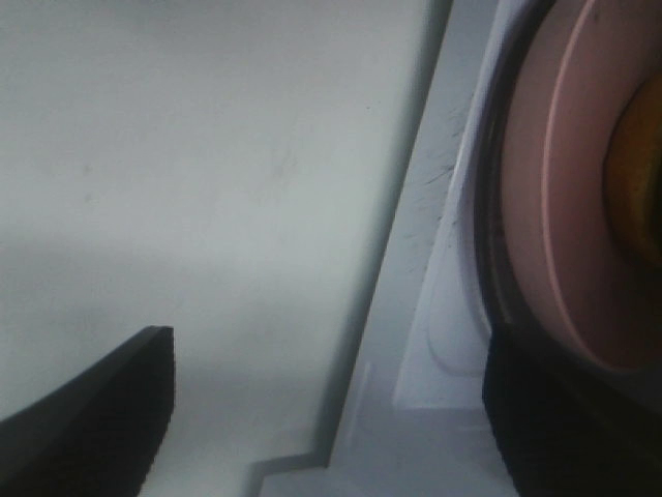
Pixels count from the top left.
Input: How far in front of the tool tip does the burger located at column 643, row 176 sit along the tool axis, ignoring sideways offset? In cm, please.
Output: 13.9 centimetres
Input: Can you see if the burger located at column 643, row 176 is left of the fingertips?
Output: No
